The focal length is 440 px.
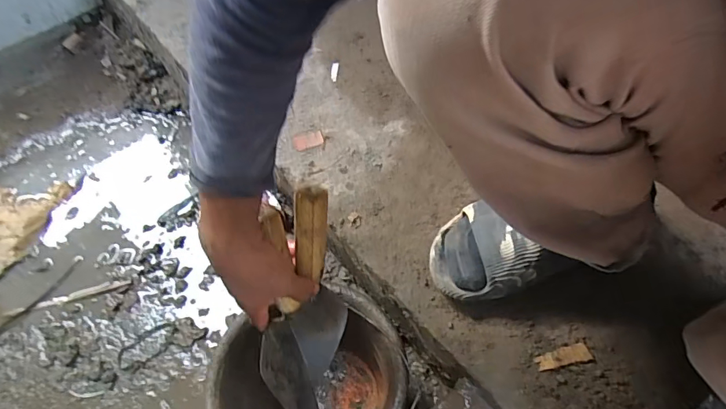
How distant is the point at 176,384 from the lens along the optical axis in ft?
2.423

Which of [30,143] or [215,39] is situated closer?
[215,39]

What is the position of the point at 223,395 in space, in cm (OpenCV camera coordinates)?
(-18.5, 25.4, 58.3)

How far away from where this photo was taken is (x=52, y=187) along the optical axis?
3.428ft

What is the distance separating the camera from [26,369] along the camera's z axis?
78.6cm

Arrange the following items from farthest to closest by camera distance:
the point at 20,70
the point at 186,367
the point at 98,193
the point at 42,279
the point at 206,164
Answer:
the point at 20,70
the point at 98,193
the point at 42,279
the point at 186,367
the point at 206,164

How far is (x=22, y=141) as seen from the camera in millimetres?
1164

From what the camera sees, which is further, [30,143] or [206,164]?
[30,143]

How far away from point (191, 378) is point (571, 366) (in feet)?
1.939

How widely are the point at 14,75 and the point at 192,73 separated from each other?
1380 millimetres

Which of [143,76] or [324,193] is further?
[143,76]

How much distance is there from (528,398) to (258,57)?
43.1cm

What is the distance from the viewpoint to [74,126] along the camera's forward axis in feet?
3.828

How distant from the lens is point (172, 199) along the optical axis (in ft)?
3.227

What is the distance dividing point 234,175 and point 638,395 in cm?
46.4

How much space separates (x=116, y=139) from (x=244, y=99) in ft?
3.180

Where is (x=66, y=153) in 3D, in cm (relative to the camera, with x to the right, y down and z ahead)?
(-75.0, -13.0, 111.3)

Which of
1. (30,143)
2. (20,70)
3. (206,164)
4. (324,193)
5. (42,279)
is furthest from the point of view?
(20,70)

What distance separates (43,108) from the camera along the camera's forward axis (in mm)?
1232

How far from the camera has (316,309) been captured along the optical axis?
576 mm

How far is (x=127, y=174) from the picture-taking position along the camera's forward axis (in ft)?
3.427

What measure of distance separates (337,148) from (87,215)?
2.138ft

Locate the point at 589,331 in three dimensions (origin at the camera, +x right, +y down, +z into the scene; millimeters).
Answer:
(257, 143, 498)
